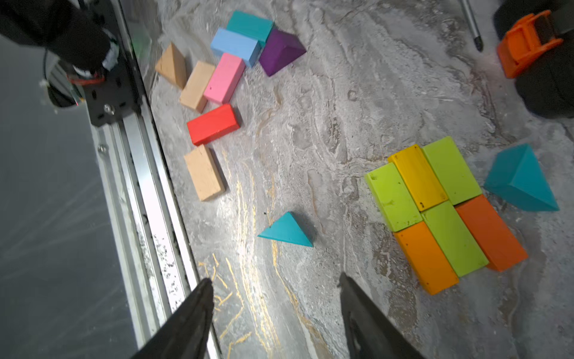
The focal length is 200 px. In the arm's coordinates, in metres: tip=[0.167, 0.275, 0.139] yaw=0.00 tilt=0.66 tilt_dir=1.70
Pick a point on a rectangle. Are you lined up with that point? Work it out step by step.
Rectangle: pixel (441, 211)
Spot straight below the gripper: (290, 248)
Error right in the picture ≈ 0.150 m
Error up in the picture ≈ 0.038 m
Picture right, in the arm's axes = (cos(yaw), sin(yaw)) = (cos(0.00), sin(0.00)) = (1.000, 0.000)
Picture up, in the arm's axes = (-sin(yaw), cos(yaw)) = (0.000, 1.000)
Move = error right · picture right + error up · picture up = 0.150 · (1.000, 0.000) + 0.038 · (0.000, 1.000) = (0.150, 0.038) m
Goal = tip + move = (0.167, 0.275) + (0.150, 0.038) = (0.317, 0.313) m
Distance to move = √(0.150² + 0.038²) = 0.155 m
Lined up (within 0.02 m)? 0.155 ≥ 0.02, so no
